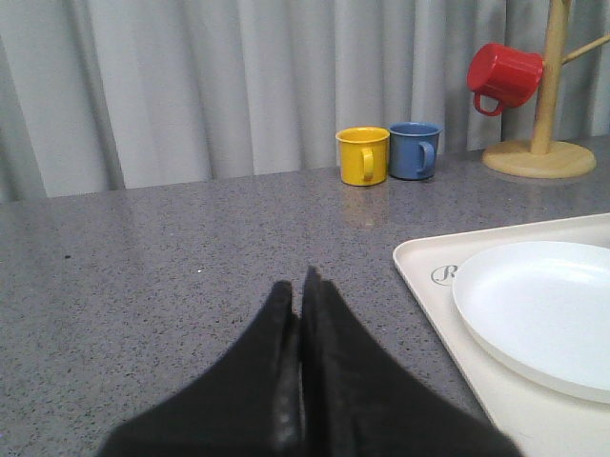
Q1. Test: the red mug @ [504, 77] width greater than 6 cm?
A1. yes

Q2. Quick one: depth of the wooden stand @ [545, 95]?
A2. Depth: 65.9 cm.

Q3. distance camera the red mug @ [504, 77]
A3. Estimated at 61.4 cm.

